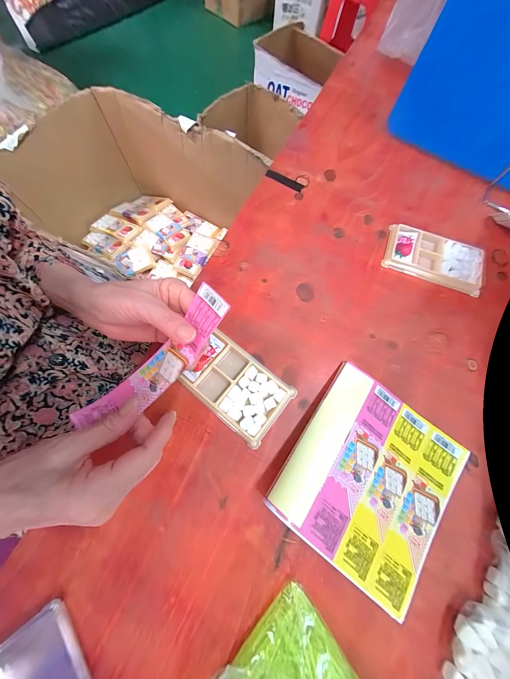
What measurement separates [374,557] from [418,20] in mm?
921

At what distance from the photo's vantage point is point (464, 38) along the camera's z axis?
12.34 inches

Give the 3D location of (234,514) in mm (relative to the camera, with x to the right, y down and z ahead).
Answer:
(-21, 178, 222)

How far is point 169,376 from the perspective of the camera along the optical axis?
0.623 feet

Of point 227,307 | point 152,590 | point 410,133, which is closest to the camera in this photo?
point 227,307

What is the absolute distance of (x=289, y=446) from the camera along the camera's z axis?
9.61 inches

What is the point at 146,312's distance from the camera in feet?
0.600

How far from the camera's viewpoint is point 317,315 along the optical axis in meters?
0.296

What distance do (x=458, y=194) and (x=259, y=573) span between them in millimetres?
606

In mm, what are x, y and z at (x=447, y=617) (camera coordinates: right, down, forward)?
(179, 259, 203)

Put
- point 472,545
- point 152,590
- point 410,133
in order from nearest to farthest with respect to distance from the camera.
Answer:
point 152,590, point 472,545, point 410,133

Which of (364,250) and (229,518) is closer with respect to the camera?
(229,518)

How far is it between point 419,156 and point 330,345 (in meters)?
0.414

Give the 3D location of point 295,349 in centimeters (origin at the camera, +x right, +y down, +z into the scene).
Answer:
(5.2, 1.3, 28.3)

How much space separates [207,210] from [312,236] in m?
0.509

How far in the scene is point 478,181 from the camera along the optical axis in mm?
380

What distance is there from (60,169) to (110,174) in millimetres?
116

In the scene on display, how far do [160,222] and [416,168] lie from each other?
64.2cm

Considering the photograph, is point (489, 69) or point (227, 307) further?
point (489, 69)

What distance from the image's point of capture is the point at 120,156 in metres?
0.647

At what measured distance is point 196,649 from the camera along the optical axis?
0.628ft

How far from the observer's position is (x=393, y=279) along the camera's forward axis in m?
0.319
